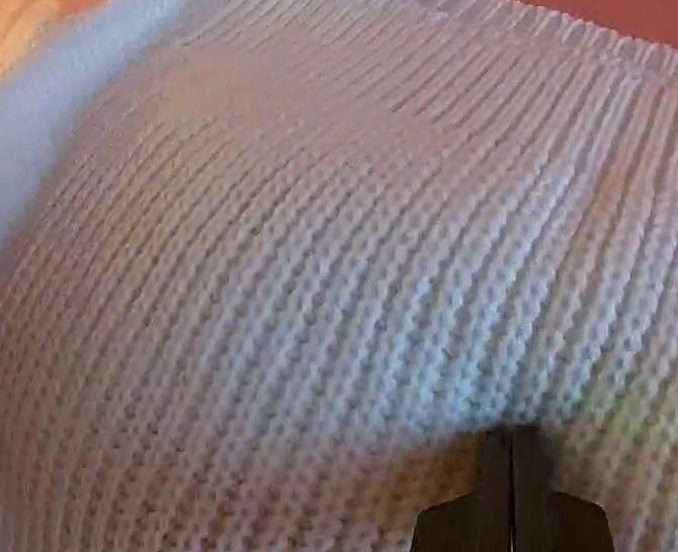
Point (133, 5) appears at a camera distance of 19.5 cm.
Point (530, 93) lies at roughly 15.0 cm from the camera.
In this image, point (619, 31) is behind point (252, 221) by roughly 2.3 cm.
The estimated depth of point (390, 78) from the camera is 16.1 cm.
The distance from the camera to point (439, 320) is 11.6 cm.
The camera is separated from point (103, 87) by 18.4 cm.
